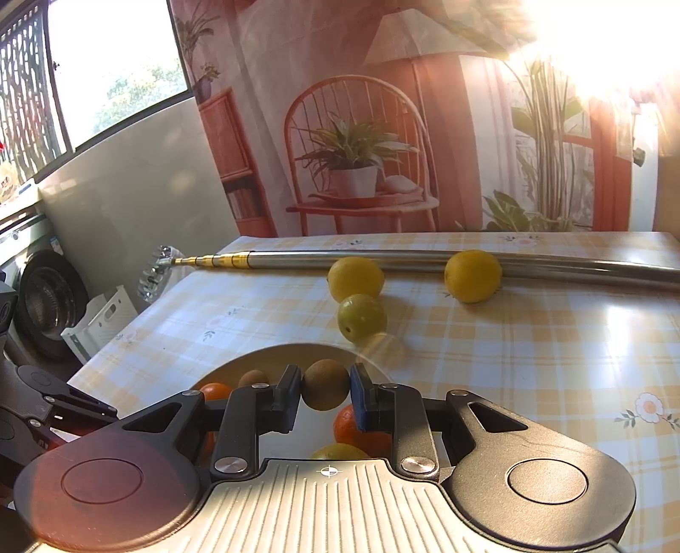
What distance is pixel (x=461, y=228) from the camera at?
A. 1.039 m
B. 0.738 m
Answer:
B
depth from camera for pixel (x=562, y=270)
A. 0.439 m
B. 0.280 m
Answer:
B
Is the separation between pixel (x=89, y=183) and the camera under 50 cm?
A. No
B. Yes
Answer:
A
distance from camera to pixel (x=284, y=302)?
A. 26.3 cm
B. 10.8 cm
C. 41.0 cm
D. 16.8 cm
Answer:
C
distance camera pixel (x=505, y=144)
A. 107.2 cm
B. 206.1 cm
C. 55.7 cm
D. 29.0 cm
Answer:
C
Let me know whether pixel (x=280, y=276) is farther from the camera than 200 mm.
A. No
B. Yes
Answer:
B
